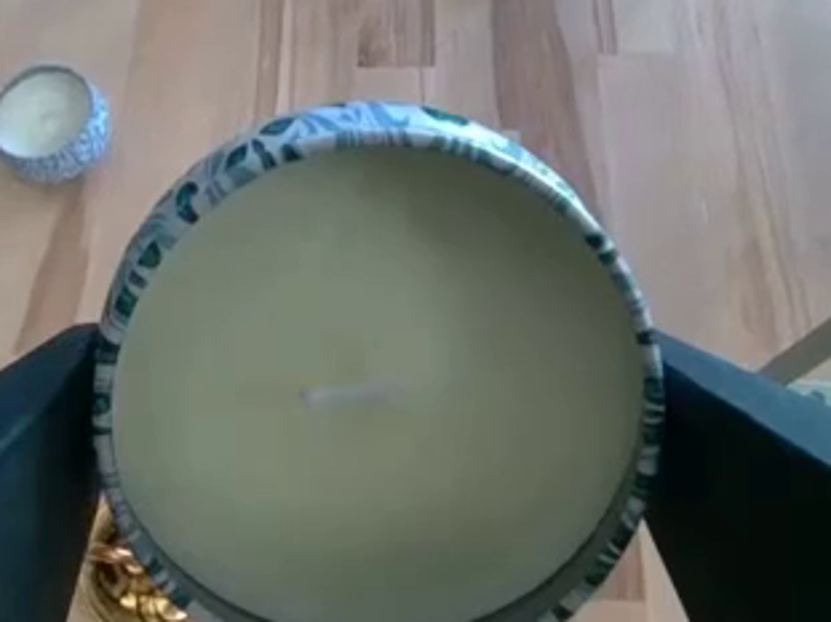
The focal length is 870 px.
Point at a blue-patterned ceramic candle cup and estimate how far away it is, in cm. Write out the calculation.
Location: (380, 372)
Edge pixels: (96, 371), (661, 415)
Apparent size = sqrt((661 - 96)^2 + (415 - 371)^2) = 567 px
True size: about 5.9 cm
Distance = focal length * true size / apparent size = 870 * 5.9 / 567 = 9.1 cm
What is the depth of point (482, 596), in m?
0.10
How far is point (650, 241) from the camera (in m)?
0.44
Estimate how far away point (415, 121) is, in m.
0.09
